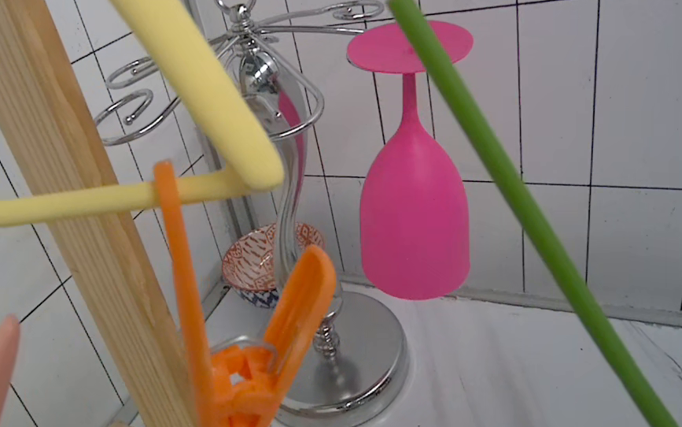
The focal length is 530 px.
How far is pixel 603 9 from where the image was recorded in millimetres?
431

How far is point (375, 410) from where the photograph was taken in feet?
1.472

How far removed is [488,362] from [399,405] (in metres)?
0.085

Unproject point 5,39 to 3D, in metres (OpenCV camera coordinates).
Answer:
(-0.135, -0.065, 0.194)

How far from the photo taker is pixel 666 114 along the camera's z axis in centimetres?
45.9

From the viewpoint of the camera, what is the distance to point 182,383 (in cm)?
29.7

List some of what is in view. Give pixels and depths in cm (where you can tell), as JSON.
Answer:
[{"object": "patterned bowl", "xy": [252, 265]}, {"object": "silver stand", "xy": [355, 371], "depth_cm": 46.9}]

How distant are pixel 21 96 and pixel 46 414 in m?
0.348

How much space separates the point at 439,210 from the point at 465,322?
0.185 metres

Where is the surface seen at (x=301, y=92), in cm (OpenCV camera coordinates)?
(-2.9, -8.1, 37.4)

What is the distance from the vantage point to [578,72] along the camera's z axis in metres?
0.462

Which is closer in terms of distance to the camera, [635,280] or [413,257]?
[413,257]

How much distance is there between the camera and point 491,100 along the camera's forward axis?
500mm

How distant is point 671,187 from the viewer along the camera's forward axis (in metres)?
0.490

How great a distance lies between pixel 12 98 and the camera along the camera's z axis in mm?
212

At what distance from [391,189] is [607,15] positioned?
0.224 metres
